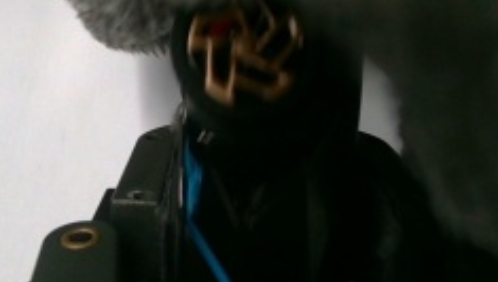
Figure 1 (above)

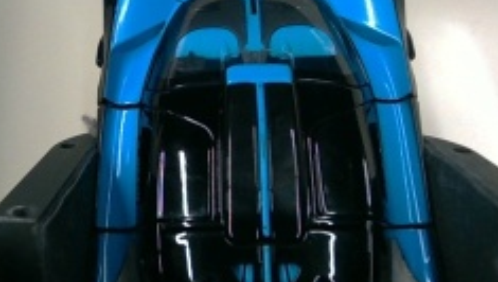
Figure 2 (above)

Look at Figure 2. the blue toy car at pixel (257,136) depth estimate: 72 millimetres.
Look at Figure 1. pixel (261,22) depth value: 70 millimetres.
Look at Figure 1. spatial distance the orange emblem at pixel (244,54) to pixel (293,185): 22 millimetres.
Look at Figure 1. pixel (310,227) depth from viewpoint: 75 millimetres.
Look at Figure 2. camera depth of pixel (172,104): 76 millimetres.
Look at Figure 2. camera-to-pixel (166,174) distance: 72 millimetres.
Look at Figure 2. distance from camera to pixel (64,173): 68 millimetres.
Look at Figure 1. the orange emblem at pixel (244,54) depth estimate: 70 millimetres.
